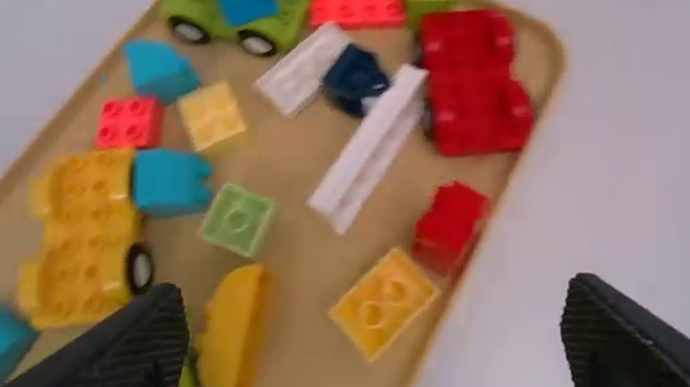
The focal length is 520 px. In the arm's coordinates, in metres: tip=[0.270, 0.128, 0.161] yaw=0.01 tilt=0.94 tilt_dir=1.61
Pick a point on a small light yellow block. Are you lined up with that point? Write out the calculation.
Small light yellow block: at (212, 116)
Going straight down, the gripper lands at: (389, 361)
Error right in the picture: about -0.105 m
Error up in the picture: about 0.136 m
Picture right, in the arm's axes = (cos(yaw), sin(yaw)) = (cos(0.01), sin(0.01)) = (1.000, 0.010)
Picture up, in the arm's axes = (-sin(yaw), cos(yaw)) = (-0.010, 1.000)
Move = error right * picture right + error up * picture up = -0.105 * (1.000, 0.010) + 0.136 * (-0.010, 1.000) = (-0.106, 0.135) m
Goal = tip + move = (0.270, 0.128) + (-0.106, 0.135) = (0.164, 0.263) m
Length of the move = sqrt((-0.106)^2 + 0.135^2) = 0.172 m
Lined up (within 0.02 m)? 0.172 >= 0.02, so no
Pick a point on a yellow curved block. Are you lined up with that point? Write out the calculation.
Yellow curved block: at (235, 330)
Going straight down, the gripper lands at: (389, 361)
Error right in the picture: about -0.074 m
Error up in the picture: about 0.013 m
Picture right, in the arm's axes = (cos(yaw), sin(yaw)) = (cos(0.01), sin(0.01)) = (1.000, 0.010)
Picture up, in the arm's axes = (-sin(yaw), cos(yaw)) = (-0.010, 1.000)
Move = error right * picture right + error up * picture up = -0.074 * (1.000, 0.010) + 0.013 * (-0.010, 1.000) = (-0.074, 0.012) m
Goal = tip + move = (0.270, 0.128) + (-0.074, 0.012) = (0.196, 0.140) m
Length of the move = sqrt((-0.074)^2 + 0.012^2) = 0.075 m
Lined up (within 0.02 m)? 0.075 >= 0.02, so no
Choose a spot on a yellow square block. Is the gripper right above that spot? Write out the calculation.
Yellow square block: at (386, 303)
Going straight down, the gripper lands at: (389, 361)
Error right in the picture: about 0.000 m
Error up in the picture: about 0.027 m
Picture right, in the arm's axes = (cos(yaw), sin(yaw)) = (cos(0.01), sin(0.01)) = (1.000, 0.010)
Picture up, in the arm's axes = (-sin(yaw), cos(yaw)) = (-0.010, 1.000)
Move = error right * picture right + error up * picture up = 0.000 * (1.000, 0.010) + 0.027 * (-0.010, 1.000) = (0.000, 0.027) m
Goal = tip + move = (0.270, 0.128) + (0.000, 0.027) = (0.270, 0.155) m
Length of the move = sqrt(0.000^2 + 0.027^2) = 0.027 m
Lined up (within 0.02 m)? 0.027 >= 0.02, so no
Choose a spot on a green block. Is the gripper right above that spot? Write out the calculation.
Green block: at (239, 221)
Going straight down, the gripper lands at: (389, 361)
Error right in the picture: about -0.081 m
Error up in the picture: about 0.071 m
Picture right, in the arm's axes = (cos(yaw), sin(yaw)) = (cos(0.01), sin(0.01)) = (1.000, 0.010)
Picture up, in the arm's axes = (-sin(yaw), cos(yaw)) = (-0.010, 1.000)
Move = error right * picture right + error up * picture up = -0.081 * (1.000, 0.010) + 0.071 * (-0.010, 1.000) = (-0.082, 0.070) m
Goal = tip + move = (0.270, 0.128) + (-0.082, 0.070) = (0.188, 0.198) m
Length of the move = sqrt((-0.082)^2 + 0.070^2) = 0.108 m
Lined up (within 0.02 m)? 0.108 >= 0.02, so no
